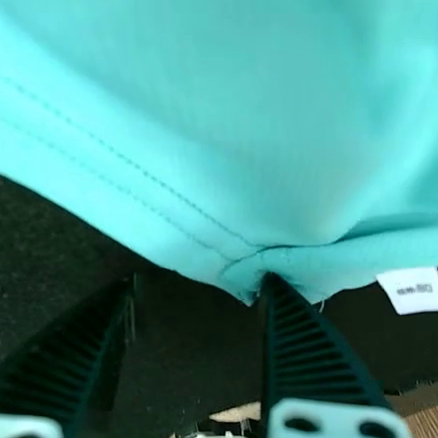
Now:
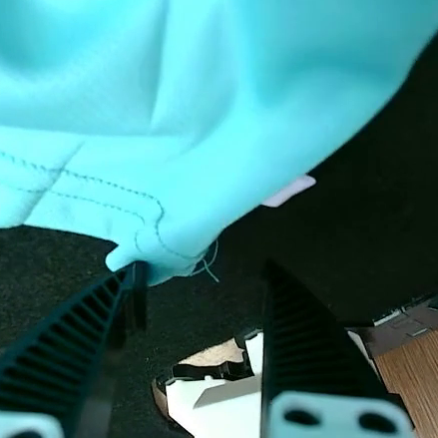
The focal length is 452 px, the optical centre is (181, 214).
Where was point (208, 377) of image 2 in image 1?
[228, 433]
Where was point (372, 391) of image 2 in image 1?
on the gripper
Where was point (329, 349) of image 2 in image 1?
on the gripper
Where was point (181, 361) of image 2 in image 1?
[208, 412]
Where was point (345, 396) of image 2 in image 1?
on the gripper
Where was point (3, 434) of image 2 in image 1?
on the gripper
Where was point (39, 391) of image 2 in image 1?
on the gripper
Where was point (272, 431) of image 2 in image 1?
on the gripper
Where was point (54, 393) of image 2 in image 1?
on the gripper
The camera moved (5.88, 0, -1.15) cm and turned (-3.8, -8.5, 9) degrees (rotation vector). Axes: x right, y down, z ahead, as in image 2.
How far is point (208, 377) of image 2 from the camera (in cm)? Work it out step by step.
Same point in image 1: (228, 433)
Lens distortion: small
Without the rotation = (228, 433) rotated by (3.8, 8.5, -9) degrees = (327, 388)
Parallax in x = 327 - 208 = 119 px
Pixels from centre = 327 - 181 = 146 px
Depth = (focal length * move right - pixels from centre * move ahead) / parallax = (452 * 5.88 - 146 * (-1.15)) / 119 = (2657.76 - (-167.9)) / 119 = 2825.66 / 119 = 23.7 cm
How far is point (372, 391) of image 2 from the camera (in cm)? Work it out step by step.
Same point in image 1: it moves with the camera, so can't triangulate
Depth: about 8.3 cm
